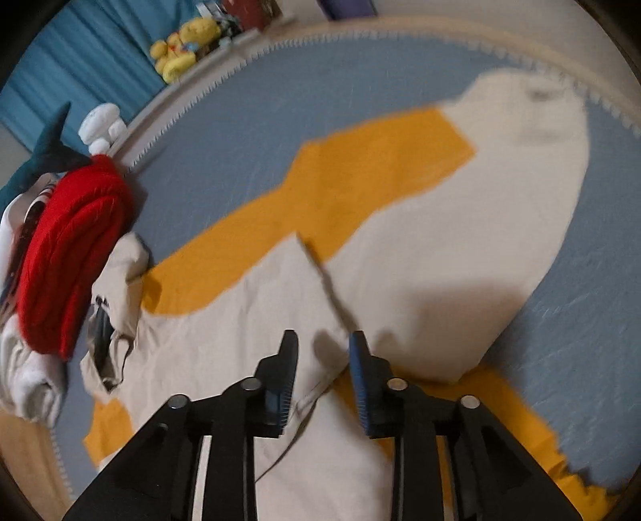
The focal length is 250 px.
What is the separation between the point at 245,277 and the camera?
0.714 feet

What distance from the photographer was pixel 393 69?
1.050 ft

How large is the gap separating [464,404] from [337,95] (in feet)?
1.401

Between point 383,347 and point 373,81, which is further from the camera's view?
point 373,81

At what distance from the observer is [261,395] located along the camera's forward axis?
75 mm

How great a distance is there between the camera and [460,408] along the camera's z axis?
0.062 m

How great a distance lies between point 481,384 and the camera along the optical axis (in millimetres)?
120

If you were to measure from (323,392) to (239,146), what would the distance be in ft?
1.299

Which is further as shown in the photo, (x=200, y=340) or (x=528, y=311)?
(x=200, y=340)

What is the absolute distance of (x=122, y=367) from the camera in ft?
0.836

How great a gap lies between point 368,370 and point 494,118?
0.300m

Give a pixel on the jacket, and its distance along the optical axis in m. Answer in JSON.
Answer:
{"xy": [420, 256], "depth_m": 0.159}

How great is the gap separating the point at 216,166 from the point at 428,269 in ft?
1.265

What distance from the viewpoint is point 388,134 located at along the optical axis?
213 millimetres

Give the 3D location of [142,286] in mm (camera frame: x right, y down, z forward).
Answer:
(-227, 18, 254)

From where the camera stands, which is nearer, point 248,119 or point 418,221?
point 418,221

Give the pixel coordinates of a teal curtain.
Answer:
[80, 80]

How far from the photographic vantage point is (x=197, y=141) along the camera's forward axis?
0.492 m

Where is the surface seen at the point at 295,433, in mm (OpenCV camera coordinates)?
(-19, 117, 153)
